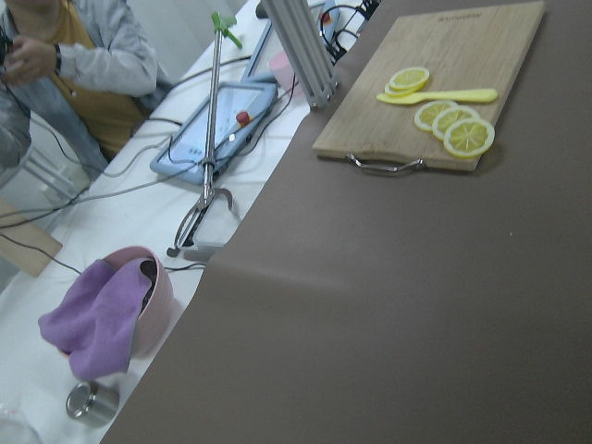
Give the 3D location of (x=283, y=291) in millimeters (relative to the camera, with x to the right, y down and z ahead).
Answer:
(-16, 82, 521)

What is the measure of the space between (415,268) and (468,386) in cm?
13.2

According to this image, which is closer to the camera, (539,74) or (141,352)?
(539,74)

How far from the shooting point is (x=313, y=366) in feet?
1.459

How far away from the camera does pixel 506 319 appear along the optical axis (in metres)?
0.395

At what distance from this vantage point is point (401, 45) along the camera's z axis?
0.711 meters

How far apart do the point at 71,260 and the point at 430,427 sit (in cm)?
86.8

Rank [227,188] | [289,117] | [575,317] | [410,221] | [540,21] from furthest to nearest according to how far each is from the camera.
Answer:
[289,117] > [227,188] > [540,21] > [410,221] > [575,317]

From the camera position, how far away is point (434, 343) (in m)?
0.408

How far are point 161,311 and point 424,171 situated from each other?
0.422 meters

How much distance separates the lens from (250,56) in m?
1.175

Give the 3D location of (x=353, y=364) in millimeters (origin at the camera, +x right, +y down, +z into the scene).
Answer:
(57, 140, 428)

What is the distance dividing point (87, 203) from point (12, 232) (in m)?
0.211

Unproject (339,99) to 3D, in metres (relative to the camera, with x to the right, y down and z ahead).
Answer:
(0.069, -0.205, 0.704)

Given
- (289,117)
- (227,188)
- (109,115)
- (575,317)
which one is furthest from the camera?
(109,115)

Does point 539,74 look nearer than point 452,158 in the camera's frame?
No

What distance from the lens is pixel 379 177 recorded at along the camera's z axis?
57.2 centimetres

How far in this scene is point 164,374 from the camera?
518mm

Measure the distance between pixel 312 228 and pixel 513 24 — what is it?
1.389 ft

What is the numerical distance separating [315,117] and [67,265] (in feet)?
2.153

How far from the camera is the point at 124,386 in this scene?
0.668 meters

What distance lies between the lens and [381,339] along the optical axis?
43.2 centimetres

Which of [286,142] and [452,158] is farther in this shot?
[286,142]
